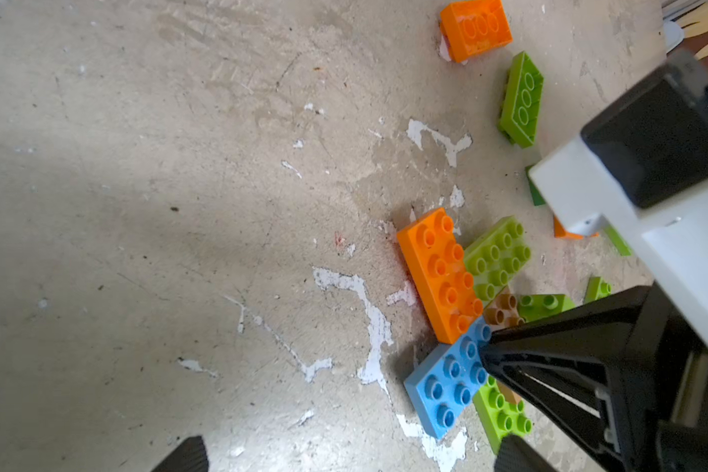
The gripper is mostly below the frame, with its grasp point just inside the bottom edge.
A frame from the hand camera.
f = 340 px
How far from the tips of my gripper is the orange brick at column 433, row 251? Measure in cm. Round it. approximately 11 cm
